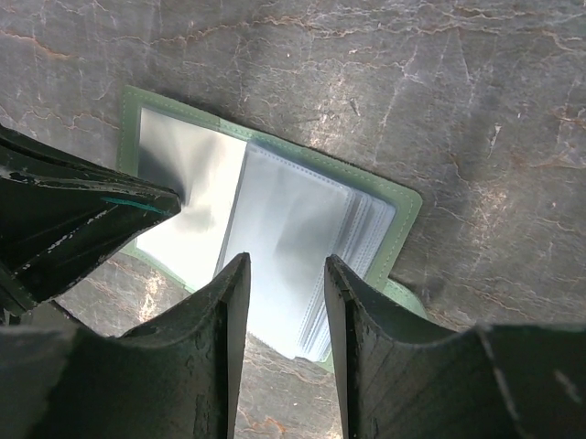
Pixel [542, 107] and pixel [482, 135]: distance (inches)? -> 0.8 in
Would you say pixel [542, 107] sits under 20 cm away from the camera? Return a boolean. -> true
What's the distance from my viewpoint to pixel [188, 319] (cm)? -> 8.3 cm
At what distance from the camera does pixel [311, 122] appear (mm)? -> 164 mm
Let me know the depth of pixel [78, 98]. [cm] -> 21.8 cm
